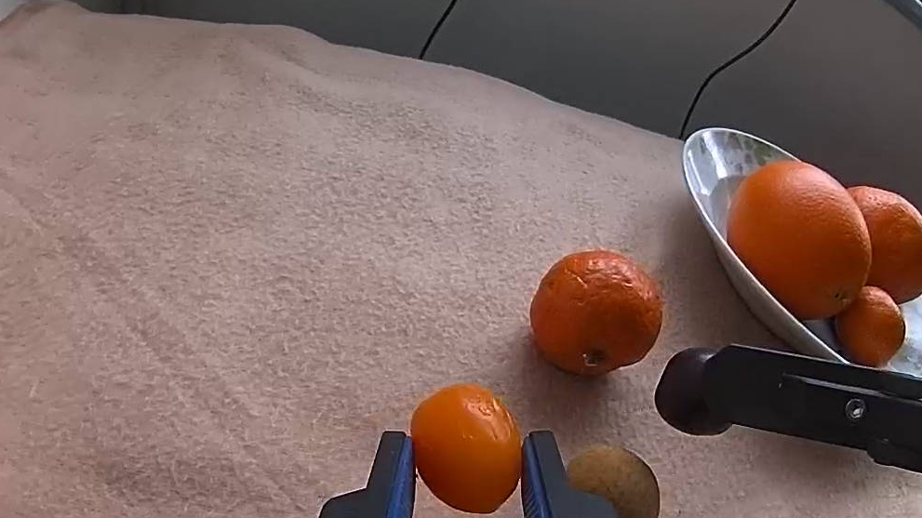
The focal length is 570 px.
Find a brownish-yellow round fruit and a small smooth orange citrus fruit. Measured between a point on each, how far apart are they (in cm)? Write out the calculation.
Brownish-yellow round fruit: pixel (616, 473), depth ~ 13.7 cm
Small smooth orange citrus fruit: pixel (466, 436), depth ~ 11.6 cm
Offset across the image ~ 4.1 cm
Depth offset = 13.7 - 11.6 = 2.1 cm
Straight-line distance = sqrt(offset across the image**2 + depth offset**2) = sqrt(4.1**2 + 2.1**2) = 4.6 cm
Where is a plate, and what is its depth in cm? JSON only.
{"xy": [719, 159], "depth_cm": 27.9}
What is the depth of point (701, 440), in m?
0.180
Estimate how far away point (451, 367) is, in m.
0.170
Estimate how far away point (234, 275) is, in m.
0.165
